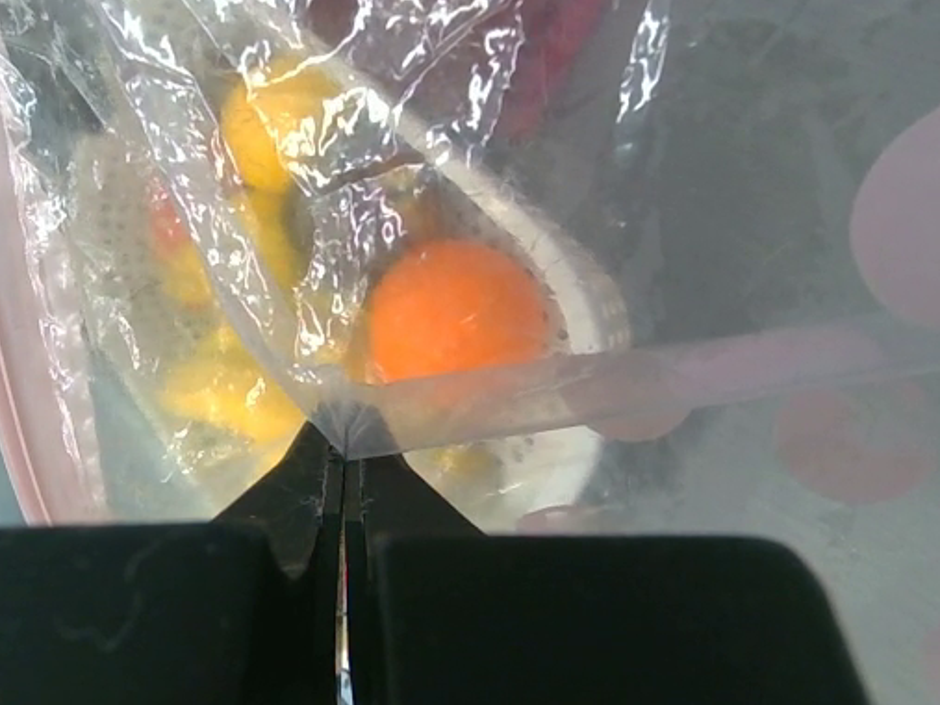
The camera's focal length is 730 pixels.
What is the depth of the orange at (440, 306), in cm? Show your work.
Actual span: about 8.2 cm
Endpoints: (363, 318), (546, 291)
Span in pixels = sqrt((546 - 363)^2 + (318 - 291)^2) = 185 px
Distance from the camera = focal length * actual span / span in pixels = 730 * 8.2 / 185 = 32.4 cm
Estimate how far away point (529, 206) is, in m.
0.33
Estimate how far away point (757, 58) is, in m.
0.27
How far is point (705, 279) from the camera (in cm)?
28.8
